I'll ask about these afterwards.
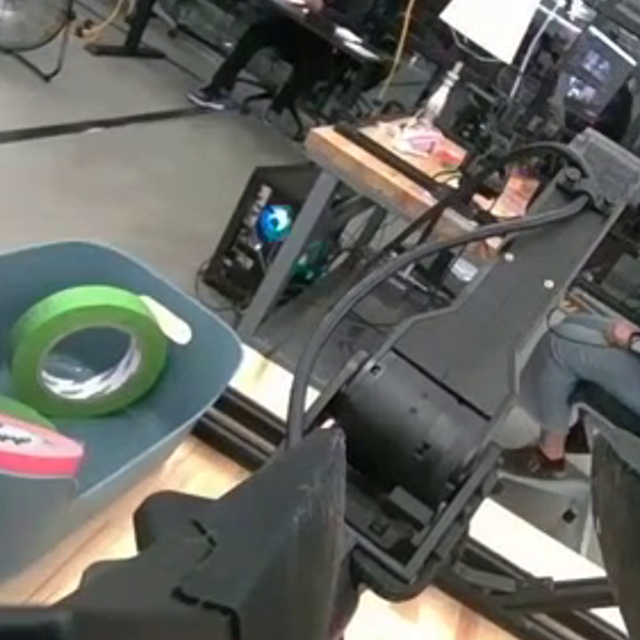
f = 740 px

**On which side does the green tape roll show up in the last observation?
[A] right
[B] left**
B

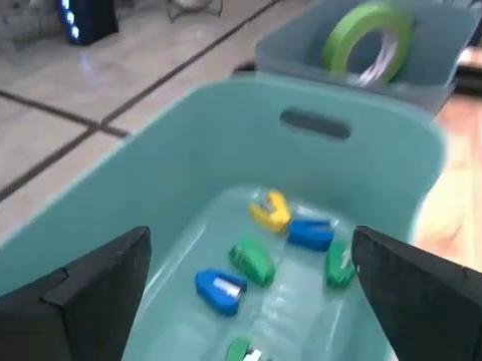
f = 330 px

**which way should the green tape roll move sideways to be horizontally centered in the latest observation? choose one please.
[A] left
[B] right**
A

